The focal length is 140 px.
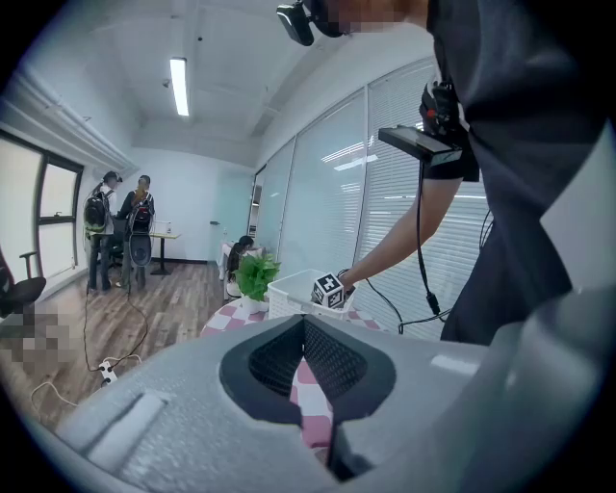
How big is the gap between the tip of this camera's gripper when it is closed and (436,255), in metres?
0.74

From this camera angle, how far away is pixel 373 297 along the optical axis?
31.48 inches

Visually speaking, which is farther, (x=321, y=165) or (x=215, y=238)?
(x=215, y=238)

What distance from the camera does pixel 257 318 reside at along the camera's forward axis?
642mm

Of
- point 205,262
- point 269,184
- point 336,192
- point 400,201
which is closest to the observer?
point 400,201

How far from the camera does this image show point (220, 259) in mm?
1809

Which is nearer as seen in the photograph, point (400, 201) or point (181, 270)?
point (400, 201)

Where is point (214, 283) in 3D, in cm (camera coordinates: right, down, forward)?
(-168.6, 71.8, 235.0)

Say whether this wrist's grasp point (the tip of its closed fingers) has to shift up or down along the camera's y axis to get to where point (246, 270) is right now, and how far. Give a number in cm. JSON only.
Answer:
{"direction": "down", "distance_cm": 4.6}

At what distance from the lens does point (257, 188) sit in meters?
3.59

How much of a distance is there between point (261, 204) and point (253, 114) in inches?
83.76

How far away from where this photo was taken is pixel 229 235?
3481 millimetres

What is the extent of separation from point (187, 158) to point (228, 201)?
149.7 centimetres

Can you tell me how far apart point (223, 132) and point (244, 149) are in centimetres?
73.6

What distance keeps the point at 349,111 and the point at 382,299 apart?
1.52 meters

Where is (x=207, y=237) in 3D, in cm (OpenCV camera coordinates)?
(-242.9, -17.0, 316.4)

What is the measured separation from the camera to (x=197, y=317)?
53.89 inches

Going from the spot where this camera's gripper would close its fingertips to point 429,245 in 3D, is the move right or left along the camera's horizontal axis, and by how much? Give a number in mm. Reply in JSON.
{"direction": "right", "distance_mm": 578}

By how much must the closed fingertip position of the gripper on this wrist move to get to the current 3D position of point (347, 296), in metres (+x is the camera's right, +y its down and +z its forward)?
(0.128, 0.118, 0.345)

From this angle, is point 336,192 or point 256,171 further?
point 256,171

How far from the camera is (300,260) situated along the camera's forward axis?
1.47m

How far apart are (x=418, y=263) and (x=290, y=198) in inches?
59.80

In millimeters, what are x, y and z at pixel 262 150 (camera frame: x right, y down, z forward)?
(-1104, -2332, 3179)

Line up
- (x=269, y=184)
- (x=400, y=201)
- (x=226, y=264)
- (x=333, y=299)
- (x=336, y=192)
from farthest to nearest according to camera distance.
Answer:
(x=269, y=184)
(x=226, y=264)
(x=336, y=192)
(x=400, y=201)
(x=333, y=299)

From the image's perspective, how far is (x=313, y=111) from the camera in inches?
56.42

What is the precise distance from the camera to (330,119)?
1.21m

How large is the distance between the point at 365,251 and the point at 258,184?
11.668 ft
